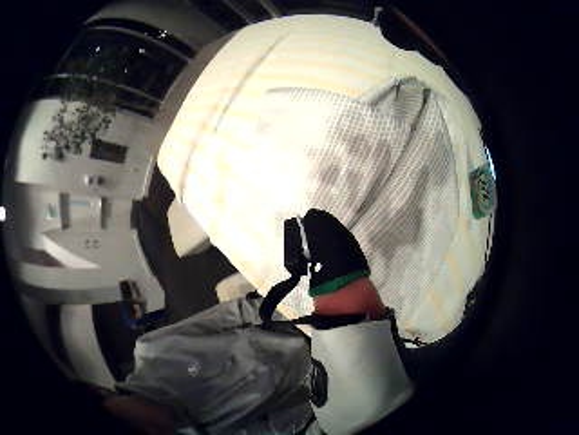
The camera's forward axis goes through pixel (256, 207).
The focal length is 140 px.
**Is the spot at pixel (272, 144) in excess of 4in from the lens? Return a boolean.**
True

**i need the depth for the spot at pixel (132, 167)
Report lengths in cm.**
198.7

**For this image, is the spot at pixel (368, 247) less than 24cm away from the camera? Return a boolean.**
True

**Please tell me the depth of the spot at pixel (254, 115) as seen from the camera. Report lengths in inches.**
10.5

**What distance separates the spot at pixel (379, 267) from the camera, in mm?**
132

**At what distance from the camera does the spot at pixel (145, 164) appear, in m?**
2.165

